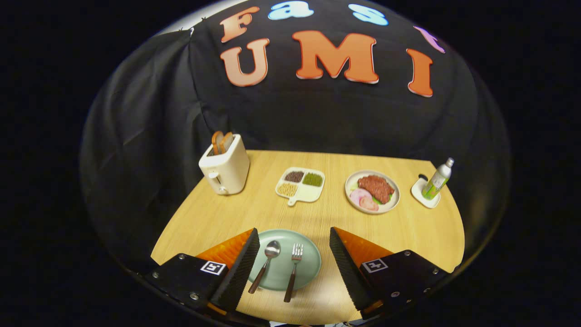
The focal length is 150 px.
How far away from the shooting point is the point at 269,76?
1.841 feet

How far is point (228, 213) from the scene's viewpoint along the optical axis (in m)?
0.467

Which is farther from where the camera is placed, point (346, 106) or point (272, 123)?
point (272, 123)

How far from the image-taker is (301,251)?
0.330 m

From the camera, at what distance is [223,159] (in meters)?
0.447

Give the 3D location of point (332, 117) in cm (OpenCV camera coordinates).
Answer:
(17.9, -28.0, 65.2)

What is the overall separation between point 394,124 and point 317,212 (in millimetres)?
587

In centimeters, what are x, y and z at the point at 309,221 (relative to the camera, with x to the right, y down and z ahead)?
(4.7, 18.3, 42.5)

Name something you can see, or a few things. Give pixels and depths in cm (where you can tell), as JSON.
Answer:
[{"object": "toaster", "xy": [224, 170], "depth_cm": 45.5}, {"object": "bottle", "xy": [436, 180]}, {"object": "fork", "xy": [292, 272], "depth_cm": 27.9}, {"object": "spoon", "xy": [265, 265], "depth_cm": 29.3}, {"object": "green plate", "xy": [313, 260], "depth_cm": 30.1}, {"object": "divided tray", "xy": [301, 185], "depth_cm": 54.9}]

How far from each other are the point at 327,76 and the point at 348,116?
0.235 m

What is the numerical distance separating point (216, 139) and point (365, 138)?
677 mm

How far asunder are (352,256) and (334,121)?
68.6cm

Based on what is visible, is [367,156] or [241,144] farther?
[367,156]

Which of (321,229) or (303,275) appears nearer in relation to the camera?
(303,275)

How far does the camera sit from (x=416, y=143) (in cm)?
58.7

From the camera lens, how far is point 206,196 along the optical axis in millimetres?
534

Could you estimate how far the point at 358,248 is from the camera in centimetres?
9.2

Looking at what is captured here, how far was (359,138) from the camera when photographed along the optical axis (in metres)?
0.689
